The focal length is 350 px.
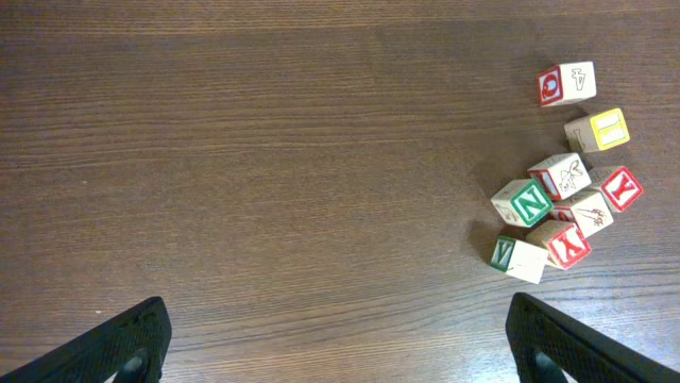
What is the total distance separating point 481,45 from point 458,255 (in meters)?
0.195

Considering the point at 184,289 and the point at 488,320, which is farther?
the point at 488,320

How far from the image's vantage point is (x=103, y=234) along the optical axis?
286 millimetres

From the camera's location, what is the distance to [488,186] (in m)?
0.314

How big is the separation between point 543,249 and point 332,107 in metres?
0.216

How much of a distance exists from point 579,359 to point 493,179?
268 millimetres

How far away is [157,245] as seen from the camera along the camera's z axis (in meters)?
0.290

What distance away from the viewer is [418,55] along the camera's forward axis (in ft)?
1.021

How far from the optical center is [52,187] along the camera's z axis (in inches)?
11.15

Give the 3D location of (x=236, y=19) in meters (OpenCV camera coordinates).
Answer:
(-0.092, -0.150, 0.298)

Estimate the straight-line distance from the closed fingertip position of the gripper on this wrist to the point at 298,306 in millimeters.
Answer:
217

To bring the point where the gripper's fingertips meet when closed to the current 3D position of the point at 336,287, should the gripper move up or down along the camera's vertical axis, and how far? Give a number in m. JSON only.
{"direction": "down", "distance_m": 0.050}

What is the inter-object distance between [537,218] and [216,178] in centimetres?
27.2

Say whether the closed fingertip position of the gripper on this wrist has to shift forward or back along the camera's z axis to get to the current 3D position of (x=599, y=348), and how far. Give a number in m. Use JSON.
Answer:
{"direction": "back", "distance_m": 0.028}

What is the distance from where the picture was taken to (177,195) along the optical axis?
29.2 cm

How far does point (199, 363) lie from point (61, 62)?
0.913 ft

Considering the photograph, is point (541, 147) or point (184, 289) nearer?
point (184, 289)

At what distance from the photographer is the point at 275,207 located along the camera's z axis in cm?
29.8

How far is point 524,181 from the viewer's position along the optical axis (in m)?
0.295

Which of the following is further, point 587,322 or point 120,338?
point 587,322

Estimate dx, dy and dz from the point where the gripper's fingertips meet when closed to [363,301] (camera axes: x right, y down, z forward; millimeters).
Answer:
(20, 63, 209)

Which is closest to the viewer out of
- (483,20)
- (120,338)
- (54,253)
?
(120,338)

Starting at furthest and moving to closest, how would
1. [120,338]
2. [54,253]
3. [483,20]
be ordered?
[483,20] → [54,253] → [120,338]

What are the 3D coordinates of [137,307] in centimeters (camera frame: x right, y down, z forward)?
(-4.9, 2.8, 8.2)

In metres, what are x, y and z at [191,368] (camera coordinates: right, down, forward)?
(-0.128, 0.150, 0.291)

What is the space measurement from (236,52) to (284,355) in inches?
10.46

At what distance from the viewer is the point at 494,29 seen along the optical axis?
318 millimetres
